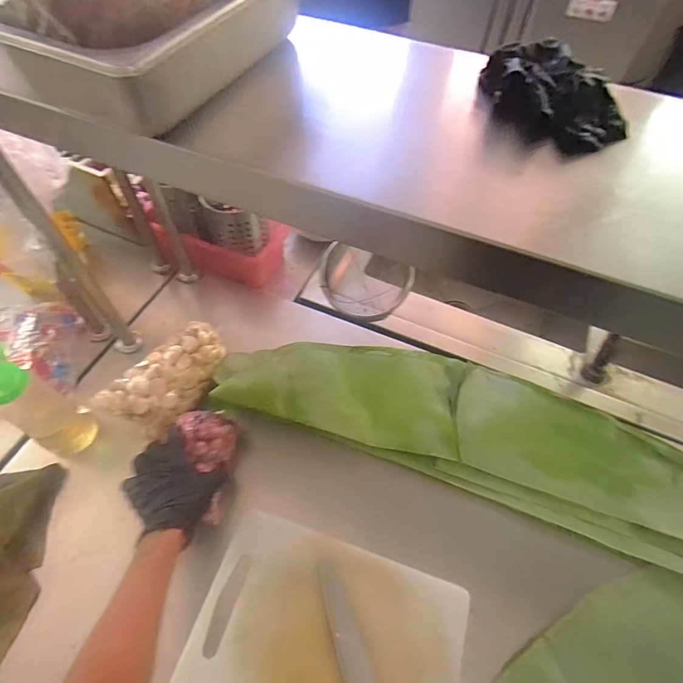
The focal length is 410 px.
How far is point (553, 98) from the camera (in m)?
0.301
